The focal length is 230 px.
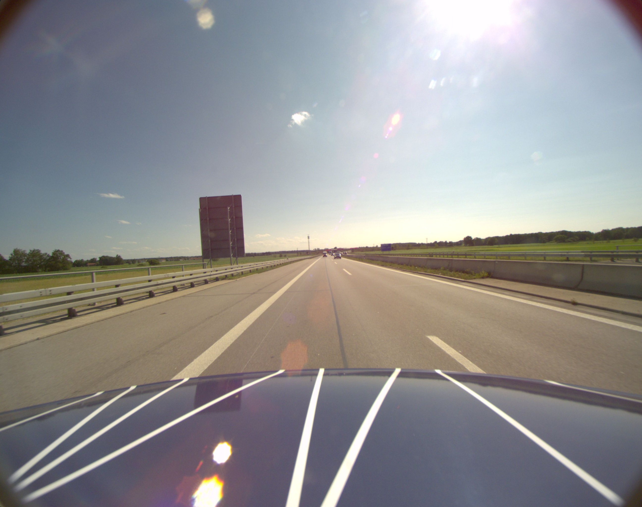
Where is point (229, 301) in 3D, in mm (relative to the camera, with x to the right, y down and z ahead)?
(-3440, 1678, 8347)

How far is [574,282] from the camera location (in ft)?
23.3

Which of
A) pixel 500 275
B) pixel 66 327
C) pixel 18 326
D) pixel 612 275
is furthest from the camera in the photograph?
pixel 500 275

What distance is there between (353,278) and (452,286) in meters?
5.84

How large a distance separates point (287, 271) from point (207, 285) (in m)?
9.64

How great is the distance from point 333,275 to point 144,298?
428 inches

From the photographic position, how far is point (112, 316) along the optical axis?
6.48 m

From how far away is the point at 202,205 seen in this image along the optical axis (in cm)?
2045

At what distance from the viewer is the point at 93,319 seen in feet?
20.3

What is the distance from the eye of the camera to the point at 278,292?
9991 millimetres

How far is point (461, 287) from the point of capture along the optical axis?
31.9ft

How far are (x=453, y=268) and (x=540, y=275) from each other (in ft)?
18.0

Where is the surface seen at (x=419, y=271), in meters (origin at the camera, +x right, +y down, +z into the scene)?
(7.08, 1.10, 16.45)

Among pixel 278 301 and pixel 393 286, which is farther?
pixel 393 286

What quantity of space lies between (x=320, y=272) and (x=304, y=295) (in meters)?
10.5

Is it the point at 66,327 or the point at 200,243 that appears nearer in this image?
the point at 66,327

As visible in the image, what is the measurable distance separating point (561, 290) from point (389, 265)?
16.9 m

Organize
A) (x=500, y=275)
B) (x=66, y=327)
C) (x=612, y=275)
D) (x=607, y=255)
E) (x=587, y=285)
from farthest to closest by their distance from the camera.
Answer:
(x=607, y=255), (x=500, y=275), (x=587, y=285), (x=612, y=275), (x=66, y=327)

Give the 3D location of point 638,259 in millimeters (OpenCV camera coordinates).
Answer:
(21086, 215, 15021)

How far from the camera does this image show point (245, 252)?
20.5 metres

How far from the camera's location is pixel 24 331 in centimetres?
524

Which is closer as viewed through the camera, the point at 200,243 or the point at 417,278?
the point at 417,278

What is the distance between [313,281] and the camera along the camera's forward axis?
13680 millimetres
